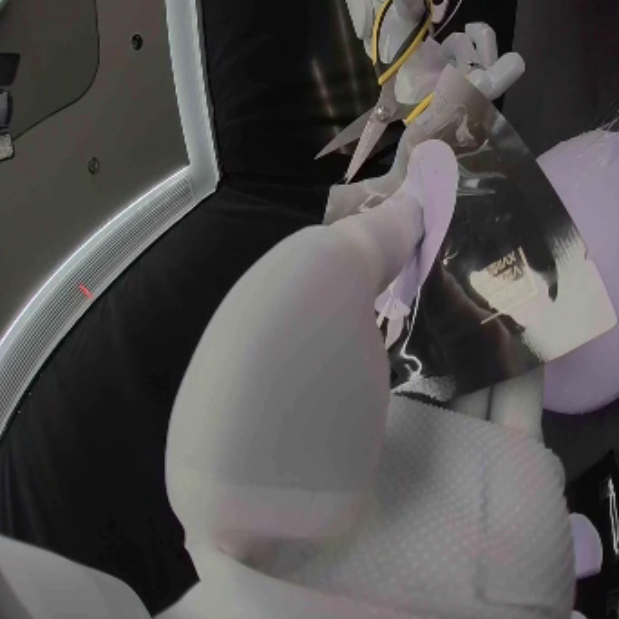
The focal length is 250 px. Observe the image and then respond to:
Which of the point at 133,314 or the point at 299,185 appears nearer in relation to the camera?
the point at 133,314

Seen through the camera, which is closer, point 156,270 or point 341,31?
point 341,31

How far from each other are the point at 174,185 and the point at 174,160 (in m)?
0.13

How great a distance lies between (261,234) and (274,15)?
955 mm

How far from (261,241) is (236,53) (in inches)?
37.46

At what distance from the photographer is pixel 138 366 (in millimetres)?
869

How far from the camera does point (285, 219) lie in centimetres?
131.3

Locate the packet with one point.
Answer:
(520,265)

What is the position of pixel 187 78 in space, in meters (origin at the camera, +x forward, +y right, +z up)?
(1.184, -0.824, 1.116)

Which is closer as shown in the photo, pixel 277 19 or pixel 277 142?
pixel 277 19

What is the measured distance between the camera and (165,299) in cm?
107.6

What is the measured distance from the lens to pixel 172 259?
4.106 feet

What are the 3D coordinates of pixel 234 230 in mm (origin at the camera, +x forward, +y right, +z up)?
(1328, -429, 344)

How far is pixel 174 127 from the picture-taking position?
49.50 inches

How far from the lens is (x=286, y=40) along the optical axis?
3.150 feet

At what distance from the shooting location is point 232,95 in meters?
1.29

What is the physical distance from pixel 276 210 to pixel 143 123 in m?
0.90

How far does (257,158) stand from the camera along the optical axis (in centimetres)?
148.6
